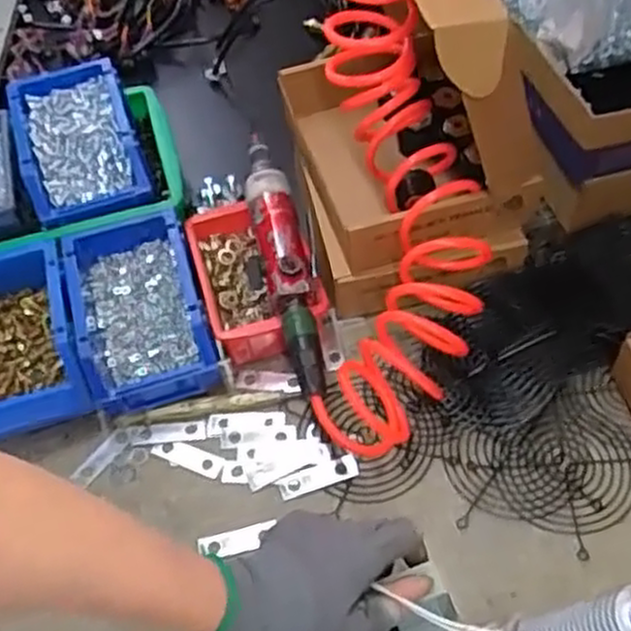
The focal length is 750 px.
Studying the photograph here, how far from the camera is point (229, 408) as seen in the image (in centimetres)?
63.7

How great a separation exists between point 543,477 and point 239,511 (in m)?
0.239

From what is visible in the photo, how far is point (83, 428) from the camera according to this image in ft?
2.150

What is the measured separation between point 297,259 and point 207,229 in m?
0.126

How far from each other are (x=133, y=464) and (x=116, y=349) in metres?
0.098

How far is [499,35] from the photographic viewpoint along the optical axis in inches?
19.21

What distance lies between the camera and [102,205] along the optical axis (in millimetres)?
684

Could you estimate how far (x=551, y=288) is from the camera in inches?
25.66

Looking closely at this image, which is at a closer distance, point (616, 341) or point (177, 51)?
point (616, 341)

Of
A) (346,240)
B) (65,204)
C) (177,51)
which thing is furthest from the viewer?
(177,51)

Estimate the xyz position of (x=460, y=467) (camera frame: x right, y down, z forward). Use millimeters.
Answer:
(116, 121, 592)

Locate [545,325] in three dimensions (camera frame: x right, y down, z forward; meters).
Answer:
(0.193, 0.008, 0.625)

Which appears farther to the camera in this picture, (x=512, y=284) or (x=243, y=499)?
(x=512, y=284)

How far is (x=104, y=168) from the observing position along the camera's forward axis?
2.277 feet

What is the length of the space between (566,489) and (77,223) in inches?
18.52

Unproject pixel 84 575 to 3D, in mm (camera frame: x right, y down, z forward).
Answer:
(-113, 128, 376)

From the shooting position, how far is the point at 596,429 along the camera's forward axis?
59.5cm

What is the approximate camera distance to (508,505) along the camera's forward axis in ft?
1.871

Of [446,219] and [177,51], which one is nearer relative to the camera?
[446,219]

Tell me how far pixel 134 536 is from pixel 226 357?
298mm

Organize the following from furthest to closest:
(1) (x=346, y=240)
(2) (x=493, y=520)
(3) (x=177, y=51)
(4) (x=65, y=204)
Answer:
1. (3) (x=177, y=51)
2. (4) (x=65, y=204)
3. (1) (x=346, y=240)
4. (2) (x=493, y=520)

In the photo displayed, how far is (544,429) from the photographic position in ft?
1.960

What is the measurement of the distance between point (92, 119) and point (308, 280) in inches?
10.85
